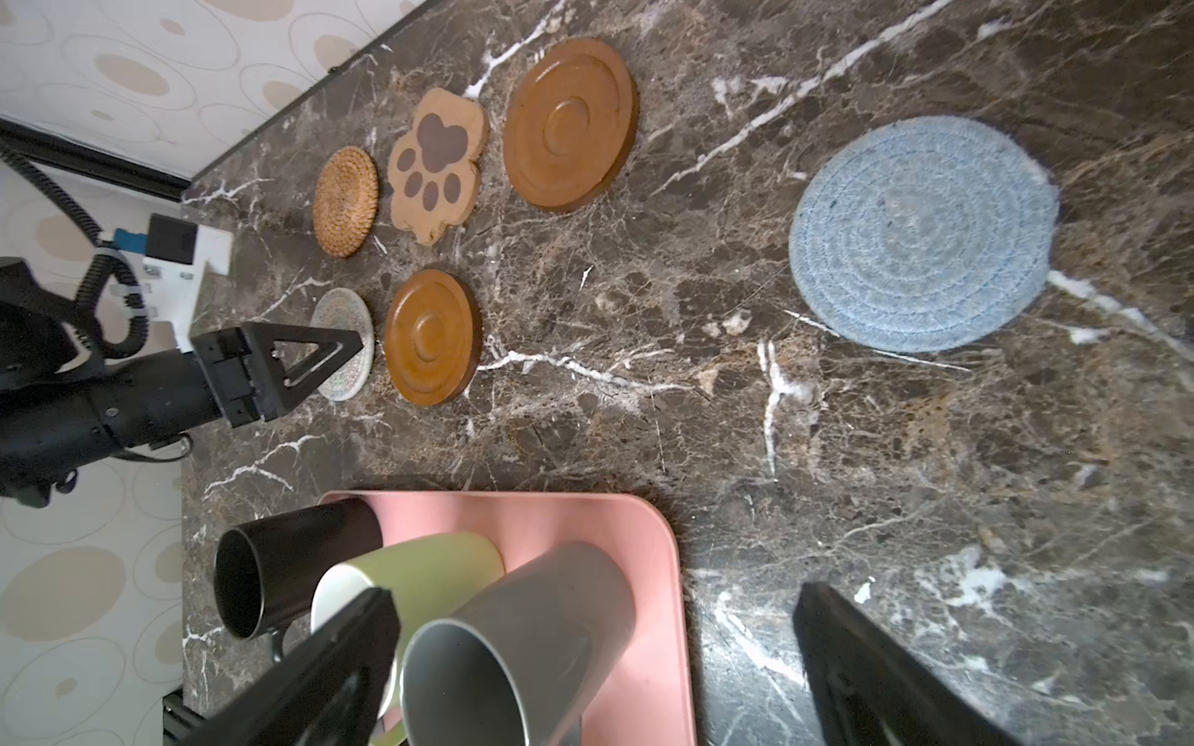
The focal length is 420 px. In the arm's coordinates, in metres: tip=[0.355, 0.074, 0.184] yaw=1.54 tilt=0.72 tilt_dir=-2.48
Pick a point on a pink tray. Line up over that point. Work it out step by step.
Pink tray: at (640, 710)
Where the gripper would land: (735, 480)
Gap right in the image ≈ -0.062 m
Gap up in the image ≈ -0.140 m
Image right, in the arm's axes = (cos(yaw), sin(yaw)) = (cos(1.54), sin(1.54)) = (0.031, 1.000)
Image up, in the arm's axes = (-sin(yaw), cos(yaw)) = (-1.000, 0.031)
Move = gap right × image right + gap up × image up = -0.062 × (0.031, 1.000) + (-0.140) × (-1.000, 0.031) = (0.138, -0.066) m
Target = tip + move = (0.355, 0.074) + (0.138, -0.066) = (0.493, 0.008) m
Length of the move = √(0.138² + (-0.066)²) = 0.153 m
Lined up before moving (within 0.02 m)? 0.153 ≥ 0.02, so no
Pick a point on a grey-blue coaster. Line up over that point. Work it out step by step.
Grey-blue coaster: at (926, 213)
Where the gripper would land: (735, 480)
Gap right in the image ≈ 0.095 m
Gap up in the image ≈ 0.128 m
Image right, in the arm's axes = (cos(yaw), sin(yaw)) = (cos(1.54), sin(1.54)) = (0.031, 1.000)
Image up, in the arm's axes = (-sin(yaw), cos(yaw)) = (-1.000, 0.031)
Move = gap right × image right + gap up × image up = 0.095 × (0.031, 1.000) + 0.128 × (-1.000, 0.031) = (-0.125, 0.099) m
Target = tip + move = (0.355, 0.074) + (-0.125, 0.099) = (0.230, 0.173) m
Length of the move = √((-0.125)² + 0.099²) = 0.159 m
Lined up before moving (within 0.02 m)? 0.159 ≥ 0.02, so no
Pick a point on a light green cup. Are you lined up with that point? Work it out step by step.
Light green cup: at (433, 571)
Where the gripper would land: (735, 480)
Gap right in the image ≈ -0.174 m
Gap up in the image ≈ -0.056 m
Image right, in the arm's axes = (cos(yaw), sin(yaw)) = (cos(1.54), sin(1.54)) = (0.031, 1.000)
Image up, in the arm's axes = (-sin(yaw), cos(yaw)) = (-1.000, 0.031)
Move = gap right × image right + gap up × image up = -0.174 × (0.031, 1.000) + (-0.056) × (-1.000, 0.031) = (0.051, -0.176) m
Target = tip + move = (0.355, 0.074) + (0.051, -0.176) = (0.406, -0.102) m
Length of the move = √(0.051² + (-0.176)²) = 0.183 m
Lined up (within 0.02 m)? 0.183 ≥ 0.02, so no
